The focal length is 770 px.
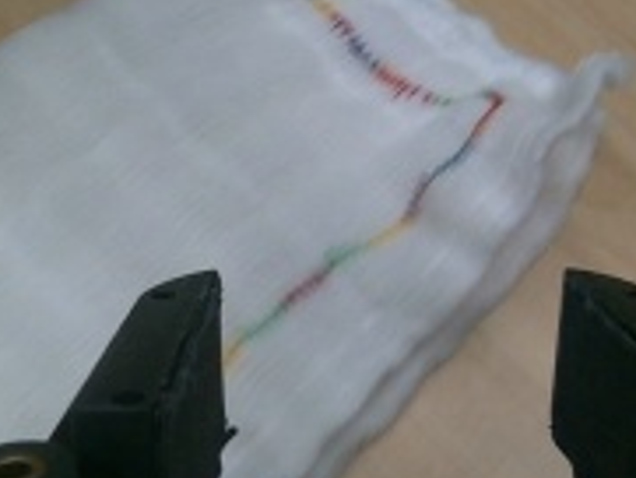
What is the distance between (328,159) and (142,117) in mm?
51

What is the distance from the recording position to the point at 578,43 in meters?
0.24

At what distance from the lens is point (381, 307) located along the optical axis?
0.18 m

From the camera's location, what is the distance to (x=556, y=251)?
0.645 feet

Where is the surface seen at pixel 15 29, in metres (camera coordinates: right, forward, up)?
(-0.085, 0.219, 0.059)

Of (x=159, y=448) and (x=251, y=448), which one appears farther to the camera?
(x=251, y=448)

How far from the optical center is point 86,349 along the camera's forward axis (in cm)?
17.0

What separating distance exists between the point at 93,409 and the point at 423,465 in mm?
111

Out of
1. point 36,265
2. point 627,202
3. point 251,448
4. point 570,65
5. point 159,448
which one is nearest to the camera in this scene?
point 159,448

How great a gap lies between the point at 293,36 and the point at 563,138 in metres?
0.08

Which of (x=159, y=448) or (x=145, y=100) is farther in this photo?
(x=145, y=100)

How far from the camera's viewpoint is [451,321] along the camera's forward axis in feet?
0.60

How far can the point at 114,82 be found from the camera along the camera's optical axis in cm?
21.0

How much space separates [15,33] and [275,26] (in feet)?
0.24

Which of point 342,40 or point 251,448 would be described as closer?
point 251,448

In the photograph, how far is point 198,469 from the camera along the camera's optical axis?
82mm

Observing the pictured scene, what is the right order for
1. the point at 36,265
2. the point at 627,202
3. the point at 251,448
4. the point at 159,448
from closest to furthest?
the point at 159,448 → the point at 251,448 → the point at 36,265 → the point at 627,202

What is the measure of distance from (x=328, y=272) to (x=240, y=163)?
3.9 cm

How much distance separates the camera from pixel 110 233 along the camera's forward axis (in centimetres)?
18.6

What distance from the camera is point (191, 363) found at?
8.0 cm

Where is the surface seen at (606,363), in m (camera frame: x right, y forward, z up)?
(0.033, 0.087, -0.014)

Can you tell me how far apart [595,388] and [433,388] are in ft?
0.29

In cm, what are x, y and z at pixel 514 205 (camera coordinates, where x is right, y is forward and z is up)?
(5.0, 19.5, 0.8)
